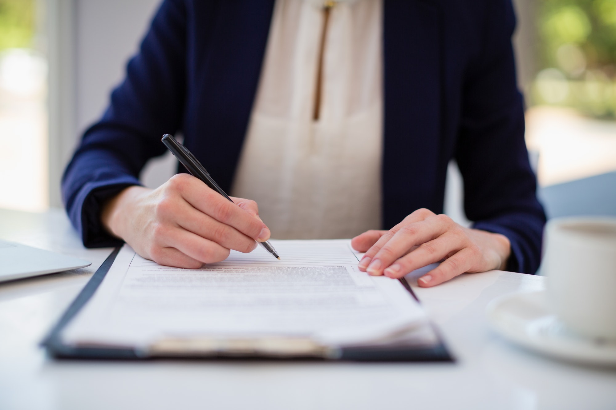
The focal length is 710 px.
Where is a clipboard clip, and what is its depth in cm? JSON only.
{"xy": [239, 347], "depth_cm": 38.0}
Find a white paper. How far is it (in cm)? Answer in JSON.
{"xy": [244, 299], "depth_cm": 43.8}
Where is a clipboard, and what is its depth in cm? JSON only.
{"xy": [234, 345], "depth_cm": 38.0}
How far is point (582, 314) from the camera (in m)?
0.385
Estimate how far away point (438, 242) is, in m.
0.527
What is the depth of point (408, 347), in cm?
39.2
